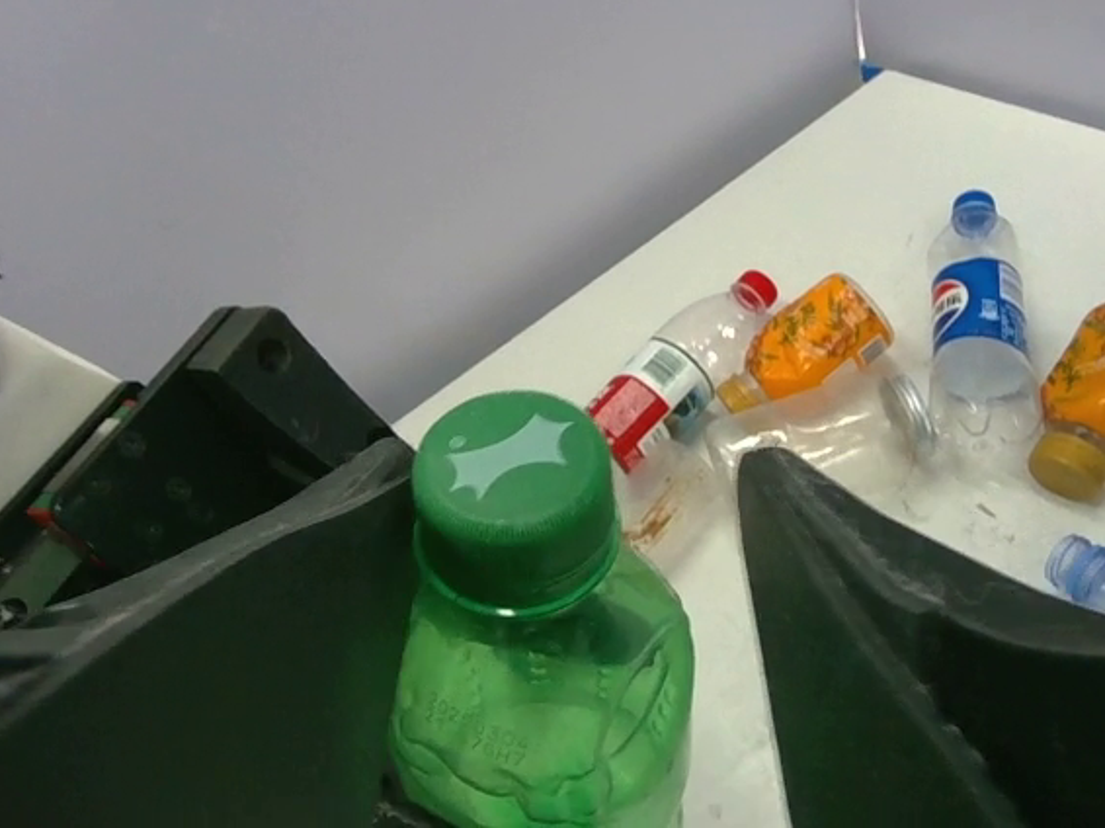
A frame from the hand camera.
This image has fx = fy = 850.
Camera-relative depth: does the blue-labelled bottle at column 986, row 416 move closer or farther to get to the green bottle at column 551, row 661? closer
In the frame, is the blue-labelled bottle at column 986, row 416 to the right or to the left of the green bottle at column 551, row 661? right
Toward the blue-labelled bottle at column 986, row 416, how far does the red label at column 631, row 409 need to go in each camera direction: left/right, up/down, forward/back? 20.8 centimeters to the right, 0.1 centimeters down and 6.4 centimeters back
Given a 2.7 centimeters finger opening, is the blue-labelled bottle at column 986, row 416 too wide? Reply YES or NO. YES
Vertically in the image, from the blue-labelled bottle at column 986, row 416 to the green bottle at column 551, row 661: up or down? down
